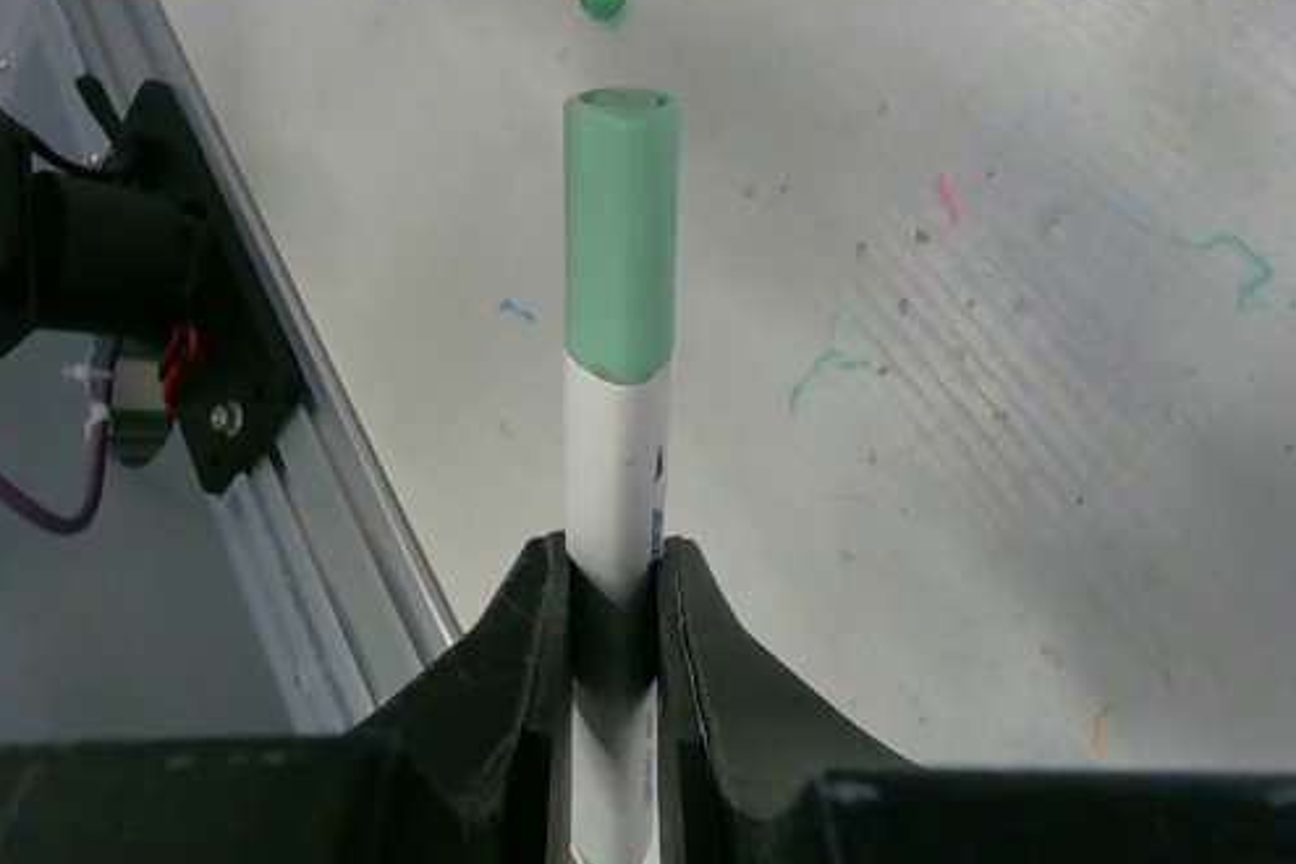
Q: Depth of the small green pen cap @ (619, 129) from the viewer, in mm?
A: around 103 millimetres
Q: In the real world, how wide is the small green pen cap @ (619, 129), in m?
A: around 0.011 metres
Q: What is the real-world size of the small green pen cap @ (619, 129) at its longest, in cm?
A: around 3.1 centimetres
